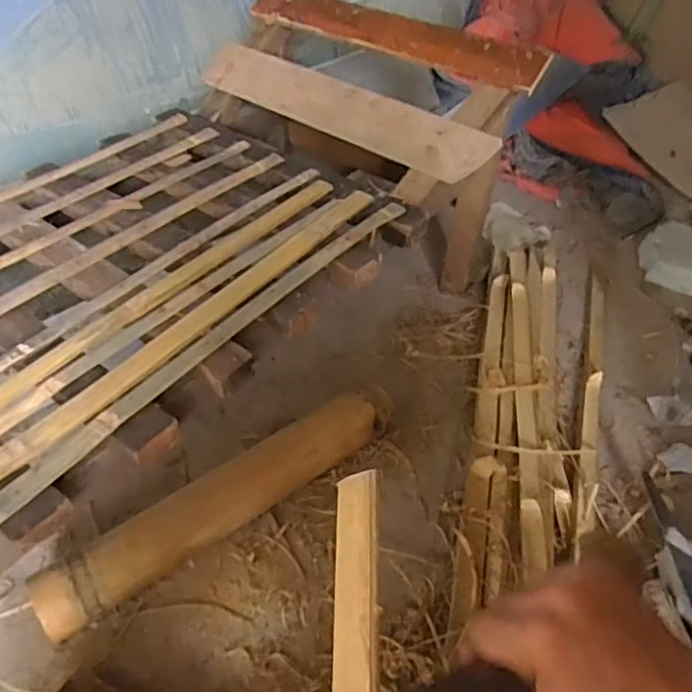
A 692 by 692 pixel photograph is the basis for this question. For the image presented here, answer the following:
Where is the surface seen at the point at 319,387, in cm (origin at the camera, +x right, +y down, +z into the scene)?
(-5.1, 8.1, 115.8)

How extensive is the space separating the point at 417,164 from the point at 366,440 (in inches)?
18.86

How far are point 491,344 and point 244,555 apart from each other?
24.50 inches

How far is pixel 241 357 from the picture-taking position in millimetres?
732

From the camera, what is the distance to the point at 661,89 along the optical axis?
5.990 ft

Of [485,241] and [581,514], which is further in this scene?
[485,241]

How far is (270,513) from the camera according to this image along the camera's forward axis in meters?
0.95

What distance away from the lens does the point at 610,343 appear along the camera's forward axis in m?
1.22

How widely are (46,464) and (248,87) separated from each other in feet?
2.83

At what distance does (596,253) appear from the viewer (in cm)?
144.9

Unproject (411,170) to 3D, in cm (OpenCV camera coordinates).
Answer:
(11.4, -30.4, 102.7)

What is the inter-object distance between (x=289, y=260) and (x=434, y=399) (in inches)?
17.42

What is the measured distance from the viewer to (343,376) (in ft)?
3.86

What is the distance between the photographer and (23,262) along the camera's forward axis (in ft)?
2.89

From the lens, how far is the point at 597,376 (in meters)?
1.14

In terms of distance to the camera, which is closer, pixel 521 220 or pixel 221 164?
pixel 221 164

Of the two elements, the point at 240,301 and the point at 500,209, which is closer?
the point at 240,301

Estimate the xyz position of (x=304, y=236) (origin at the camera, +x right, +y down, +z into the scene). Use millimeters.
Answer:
(-63, -165, 899)

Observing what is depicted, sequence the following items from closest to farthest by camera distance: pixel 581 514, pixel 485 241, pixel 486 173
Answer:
1. pixel 581 514
2. pixel 486 173
3. pixel 485 241

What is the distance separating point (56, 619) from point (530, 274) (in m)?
1.09

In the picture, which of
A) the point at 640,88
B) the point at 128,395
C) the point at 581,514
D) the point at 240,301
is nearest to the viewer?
the point at 128,395

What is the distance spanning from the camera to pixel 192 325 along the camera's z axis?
2.505 ft

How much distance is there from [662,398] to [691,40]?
1502 mm
